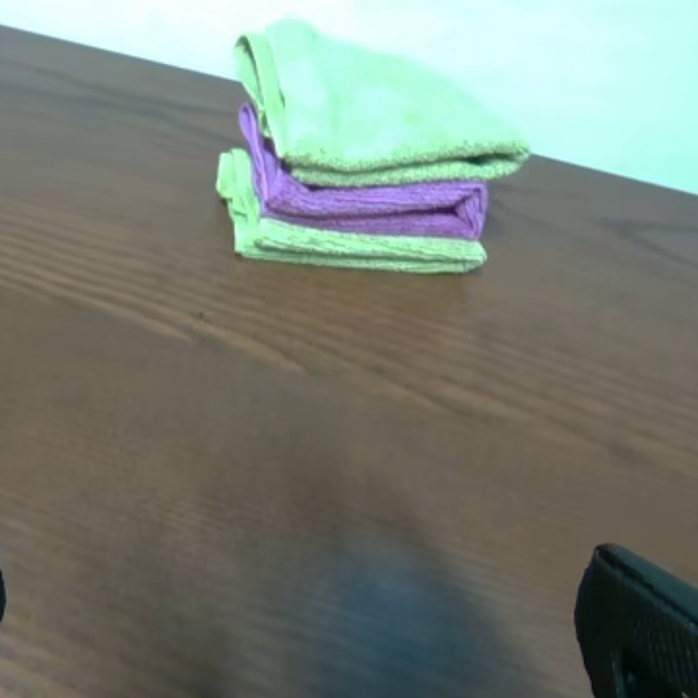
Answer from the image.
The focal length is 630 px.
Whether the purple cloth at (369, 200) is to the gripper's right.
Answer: Yes
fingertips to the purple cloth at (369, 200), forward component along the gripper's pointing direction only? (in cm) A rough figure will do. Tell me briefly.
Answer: 30 centimeters ahead.
